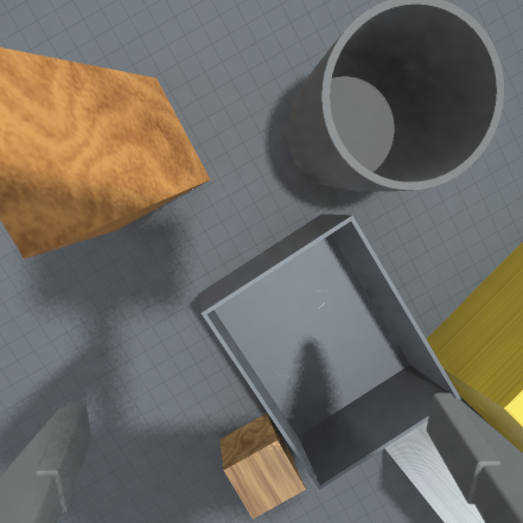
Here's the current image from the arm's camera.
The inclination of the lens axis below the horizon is 79°.
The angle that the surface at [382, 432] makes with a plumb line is 0°.
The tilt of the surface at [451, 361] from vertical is 0°.
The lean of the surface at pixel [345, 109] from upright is 90°.
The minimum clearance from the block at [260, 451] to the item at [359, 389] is 0.2 in.
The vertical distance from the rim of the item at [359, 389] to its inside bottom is 1.8 in.
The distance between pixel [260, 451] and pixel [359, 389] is 2.8 in.
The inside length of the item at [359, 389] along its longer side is 3.9 in.
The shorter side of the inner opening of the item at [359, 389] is 3.0 in.
